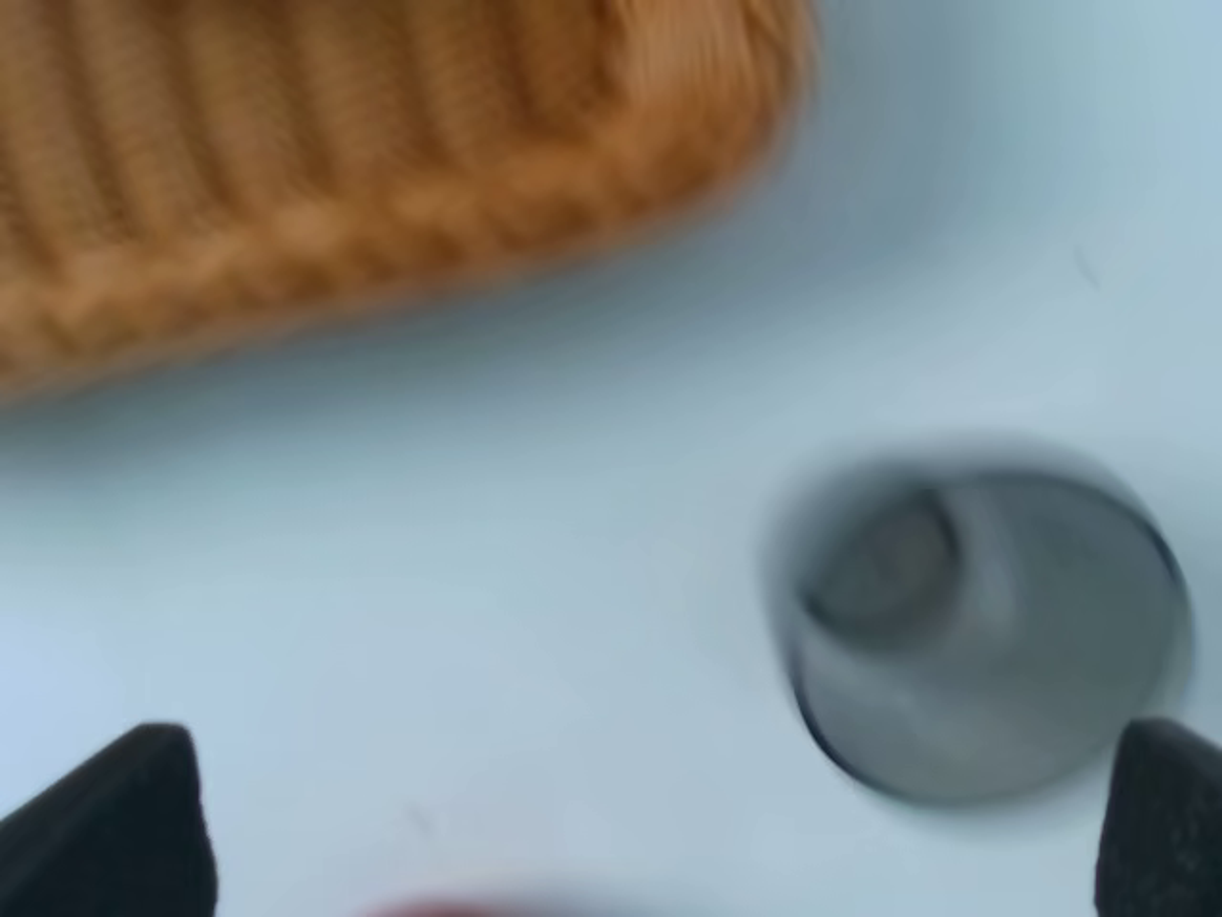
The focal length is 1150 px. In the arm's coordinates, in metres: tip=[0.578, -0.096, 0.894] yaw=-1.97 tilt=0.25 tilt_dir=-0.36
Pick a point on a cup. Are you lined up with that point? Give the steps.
Cup: pixel (984, 633)
Spot straight below the gripper: (631, 488)
Error right in the image ≈ 0.091 m
Error up in the image ≈ -0.039 m
Image right, in the arm's axes = (cos(yaw), sin(yaw)) = (cos(-1.97), sin(-1.97)) = (-0.389, -0.921)
Image up, in the arm's axes = (-sin(yaw), cos(yaw)) = (0.921, -0.389)
Move = error right × image right + error up × image up = 0.091 × (-0.389, -0.921) + (-0.039) × (0.921, -0.389) = (-0.071, -0.069) m
New position = tip + move = (0.578, -0.096) + (-0.071, -0.069) = (0.507, -0.165) m
Length of the move = √((-0.071)² + (-0.069)²) = 0.099 m
Lined up (within 0.02 m)? 0.099 ≥ 0.02, so no
